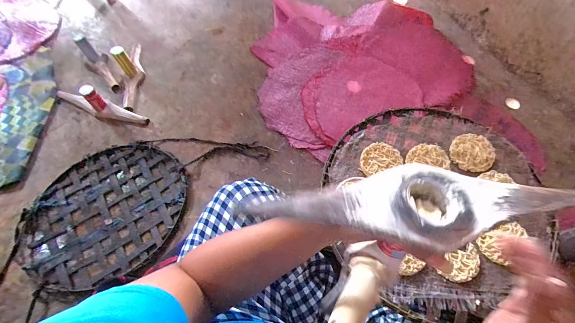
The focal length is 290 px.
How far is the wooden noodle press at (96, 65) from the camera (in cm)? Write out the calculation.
Edge pixels: (73, 39), (121, 87)
True size ≈ 20.9 cm
Apparent size = √((121 − 73)² + (87 − 39)²) = 68 px
Depth = focal length × true size / apparent size = 290 × 20.9 / 68 = 89.1 cm
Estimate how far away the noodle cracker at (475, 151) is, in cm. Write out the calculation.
Edge pixels: (449, 153), (495, 153)
True size ≈ 8.5 cm
Apparent size = 495 − 449 = 46 px
Depth = focal length × true size / apparent size = 290 × 8.5 / 46 = 53.6 cm
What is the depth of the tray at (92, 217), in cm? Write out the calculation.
Edge pixels: (40, 285), (172, 154)
True size ≈ 46.2 cm
Apparent size = √((172 − 40)² + (285 − 154)²) = 186 px
Depth = focal length × true size / apparent size = 290 × 46.2 / 186 = 72.0 cm
